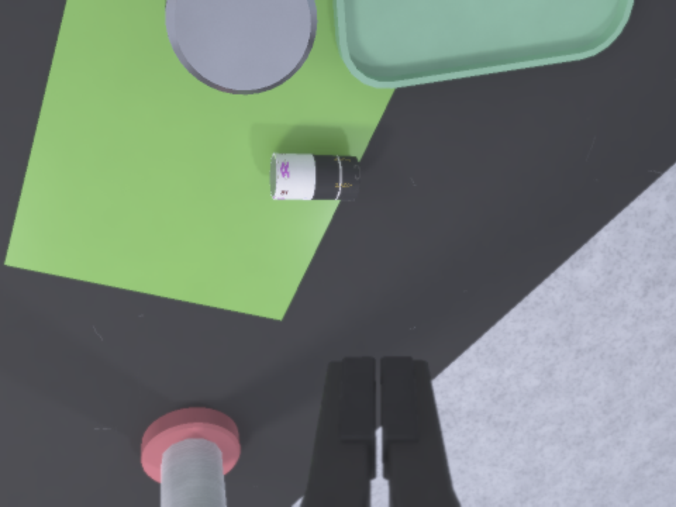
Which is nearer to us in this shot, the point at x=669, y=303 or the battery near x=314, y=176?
the battery near x=314, y=176
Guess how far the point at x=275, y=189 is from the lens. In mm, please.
474 mm
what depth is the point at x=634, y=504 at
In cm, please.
232.8 cm
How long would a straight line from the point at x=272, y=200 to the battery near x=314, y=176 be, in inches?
2.1 in
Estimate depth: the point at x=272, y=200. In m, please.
0.514 m
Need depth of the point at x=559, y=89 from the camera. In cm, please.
51.4 cm
